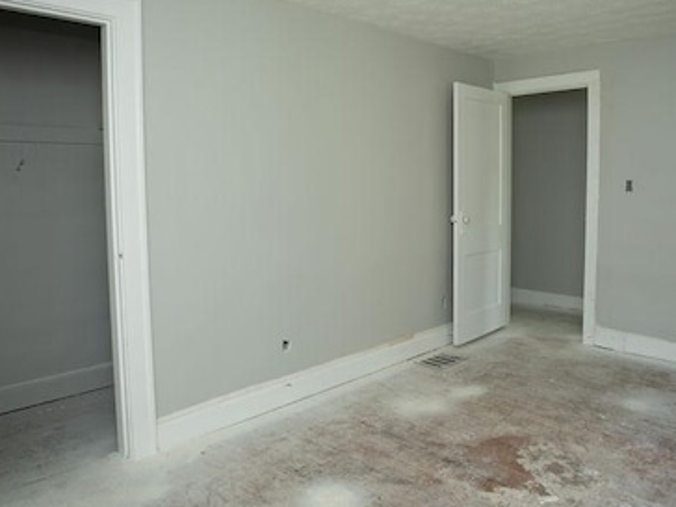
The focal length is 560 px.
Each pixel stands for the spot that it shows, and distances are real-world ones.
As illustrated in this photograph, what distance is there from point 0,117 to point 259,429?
2467mm

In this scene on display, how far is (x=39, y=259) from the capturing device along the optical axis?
3864 millimetres

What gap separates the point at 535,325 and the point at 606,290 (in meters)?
0.98

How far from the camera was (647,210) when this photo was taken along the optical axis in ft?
13.9

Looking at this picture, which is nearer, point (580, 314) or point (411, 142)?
point (411, 142)

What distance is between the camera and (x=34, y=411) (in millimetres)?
3779

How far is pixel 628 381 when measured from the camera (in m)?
3.82

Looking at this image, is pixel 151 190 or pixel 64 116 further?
pixel 64 116

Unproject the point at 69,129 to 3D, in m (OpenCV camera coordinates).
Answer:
(-1.76, -0.84, 3.89)

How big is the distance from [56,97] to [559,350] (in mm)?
4188

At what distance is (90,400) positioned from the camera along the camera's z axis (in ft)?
12.9

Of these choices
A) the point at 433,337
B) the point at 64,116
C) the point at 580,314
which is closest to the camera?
the point at 64,116

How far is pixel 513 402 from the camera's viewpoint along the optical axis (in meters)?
3.56

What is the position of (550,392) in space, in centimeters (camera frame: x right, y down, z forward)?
(143, 92, 368)

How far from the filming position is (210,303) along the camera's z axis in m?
3.29

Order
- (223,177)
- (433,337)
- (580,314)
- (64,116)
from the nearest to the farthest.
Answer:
(223,177) < (64,116) < (433,337) < (580,314)

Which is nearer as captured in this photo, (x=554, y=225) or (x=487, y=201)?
(x=487, y=201)

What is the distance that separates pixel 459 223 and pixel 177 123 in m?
2.40

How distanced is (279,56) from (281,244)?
116 centimetres

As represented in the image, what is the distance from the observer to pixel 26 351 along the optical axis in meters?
3.85

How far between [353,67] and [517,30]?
4.11 ft

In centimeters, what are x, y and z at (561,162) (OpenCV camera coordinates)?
(251, -102, 602)

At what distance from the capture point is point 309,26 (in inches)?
140
